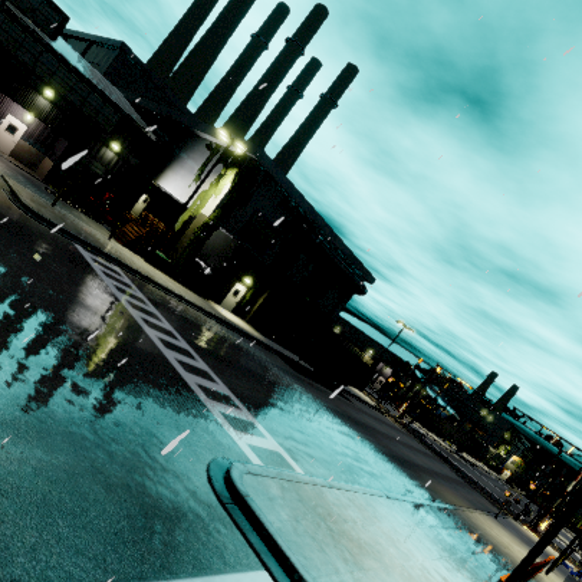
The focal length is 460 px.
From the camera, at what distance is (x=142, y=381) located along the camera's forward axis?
11220 mm

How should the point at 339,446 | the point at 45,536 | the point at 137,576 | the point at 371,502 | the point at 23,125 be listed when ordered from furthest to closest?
the point at 23,125 → the point at 339,446 → the point at 371,502 → the point at 137,576 → the point at 45,536

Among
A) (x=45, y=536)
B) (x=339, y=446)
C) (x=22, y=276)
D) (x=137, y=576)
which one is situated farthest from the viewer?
(x=339, y=446)

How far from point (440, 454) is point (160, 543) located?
176 ft

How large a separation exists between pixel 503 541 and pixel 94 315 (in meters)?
27.0

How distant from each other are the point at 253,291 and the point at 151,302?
17.8 meters

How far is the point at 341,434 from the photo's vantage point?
24231 millimetres

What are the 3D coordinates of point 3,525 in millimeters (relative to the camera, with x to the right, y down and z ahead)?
(-3149, 2567, 4597)

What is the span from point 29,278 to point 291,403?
13.9 metres

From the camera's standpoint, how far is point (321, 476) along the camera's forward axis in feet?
49.0

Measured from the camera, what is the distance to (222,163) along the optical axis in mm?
33141

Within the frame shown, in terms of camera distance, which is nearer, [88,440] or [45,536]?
[45,536]

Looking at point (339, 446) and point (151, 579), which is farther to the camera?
point (339, 446)

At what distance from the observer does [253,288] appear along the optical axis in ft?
125

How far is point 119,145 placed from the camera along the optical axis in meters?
34.0

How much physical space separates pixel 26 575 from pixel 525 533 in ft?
149

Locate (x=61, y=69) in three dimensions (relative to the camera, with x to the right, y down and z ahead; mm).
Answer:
(-15553, -14879, 29097)

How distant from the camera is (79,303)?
13.1 meters

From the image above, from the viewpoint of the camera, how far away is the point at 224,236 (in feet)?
118

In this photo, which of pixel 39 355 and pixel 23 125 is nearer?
pixel 39 355

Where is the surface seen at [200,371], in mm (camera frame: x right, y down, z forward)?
(-3293, 2861, 15945)

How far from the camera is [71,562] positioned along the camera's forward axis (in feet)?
15.9

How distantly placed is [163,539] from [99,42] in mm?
60657
